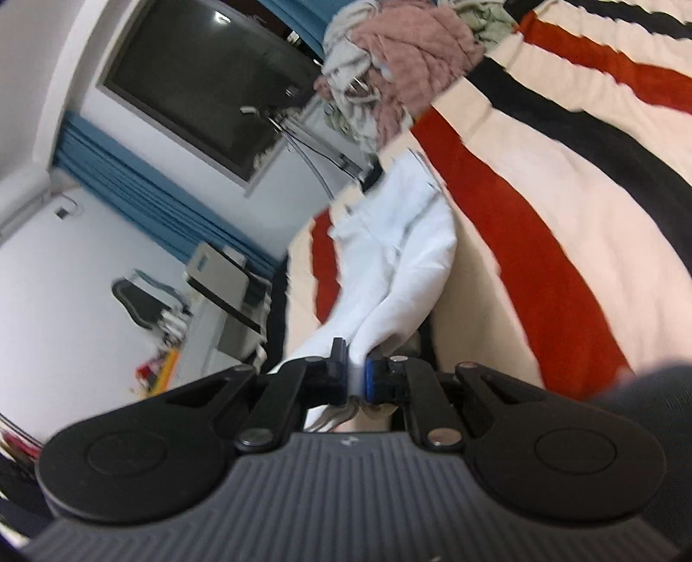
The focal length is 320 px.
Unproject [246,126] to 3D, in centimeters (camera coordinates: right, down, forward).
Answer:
(-68.5, -92.2, 186.9)

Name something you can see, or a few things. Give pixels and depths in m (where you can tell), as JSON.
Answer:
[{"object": "bedspread", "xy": [540, 207], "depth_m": 0.362}, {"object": "dark window", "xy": [203, 87]}, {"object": "small cabinet", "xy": [220, 276], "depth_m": 1.612}]

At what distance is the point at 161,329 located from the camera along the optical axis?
1635 mm

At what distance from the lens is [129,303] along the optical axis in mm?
1573

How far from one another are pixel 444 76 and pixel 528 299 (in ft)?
3.59

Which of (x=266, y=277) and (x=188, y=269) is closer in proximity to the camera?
(x=188, y=269)

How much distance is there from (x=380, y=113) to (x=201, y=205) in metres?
1.41

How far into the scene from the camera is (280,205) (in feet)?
6.90

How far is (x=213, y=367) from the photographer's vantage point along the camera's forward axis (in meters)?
1.39

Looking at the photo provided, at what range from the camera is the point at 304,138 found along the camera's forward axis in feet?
5.02

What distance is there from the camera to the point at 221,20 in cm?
142.5

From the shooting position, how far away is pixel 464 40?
3.316ft

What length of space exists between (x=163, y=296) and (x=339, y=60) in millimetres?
1740

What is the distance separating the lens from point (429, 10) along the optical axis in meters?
1.00

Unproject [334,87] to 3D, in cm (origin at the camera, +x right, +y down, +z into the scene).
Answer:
(-8.2, -82.0, 130.3)

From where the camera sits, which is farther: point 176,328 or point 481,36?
point 176,328

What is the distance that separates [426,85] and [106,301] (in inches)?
79.32

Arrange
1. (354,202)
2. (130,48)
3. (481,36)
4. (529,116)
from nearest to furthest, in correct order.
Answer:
(529,116) → (354,202) → (481,36) → (130,48)
